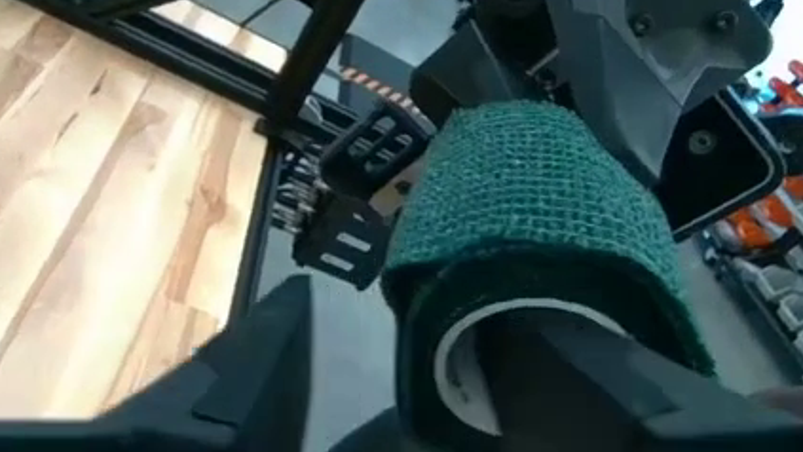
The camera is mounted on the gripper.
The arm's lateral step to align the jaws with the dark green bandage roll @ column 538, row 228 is 1.9 cm to the right.
